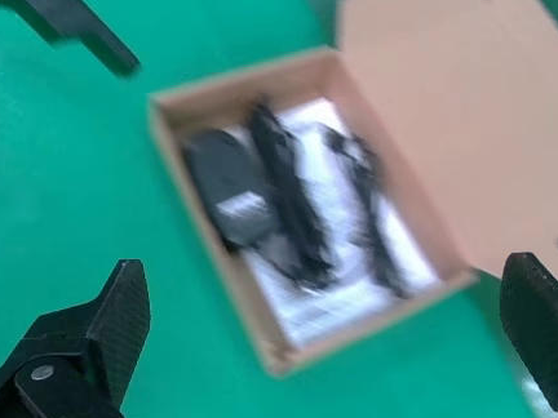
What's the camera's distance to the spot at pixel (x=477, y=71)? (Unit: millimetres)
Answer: Roughly 579 millimetres from the viewpoint.
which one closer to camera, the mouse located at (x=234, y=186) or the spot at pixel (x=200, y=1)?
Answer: The mouse located at (x=234, y=186) is nearer.
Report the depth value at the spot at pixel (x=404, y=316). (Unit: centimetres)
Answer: Roughly 48.3 centimetres.
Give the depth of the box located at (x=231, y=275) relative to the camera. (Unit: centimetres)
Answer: 46.6 centimetres from the camera.
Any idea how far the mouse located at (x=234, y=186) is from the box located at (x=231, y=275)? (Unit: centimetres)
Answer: Close to 7.9 centimetres.
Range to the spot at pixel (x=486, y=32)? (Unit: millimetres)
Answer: 604 millimetres from the camera.
